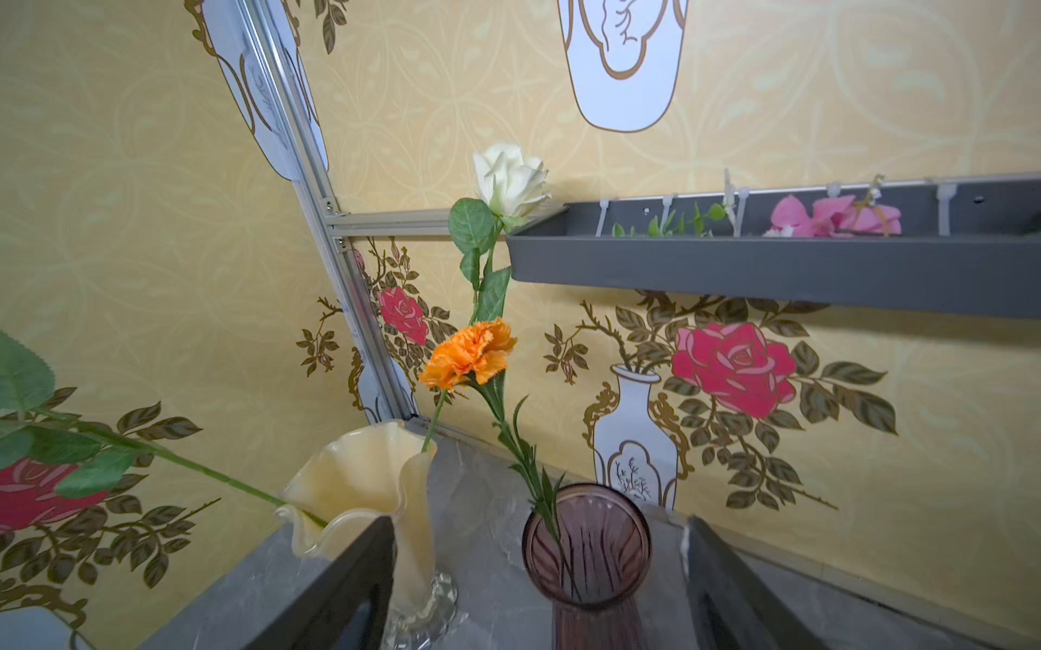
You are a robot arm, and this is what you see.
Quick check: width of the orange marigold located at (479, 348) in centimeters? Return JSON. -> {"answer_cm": 3.9}
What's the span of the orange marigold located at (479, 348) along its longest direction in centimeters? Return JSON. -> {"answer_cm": 7.0}
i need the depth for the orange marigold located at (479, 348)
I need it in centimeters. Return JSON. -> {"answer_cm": 26.2}
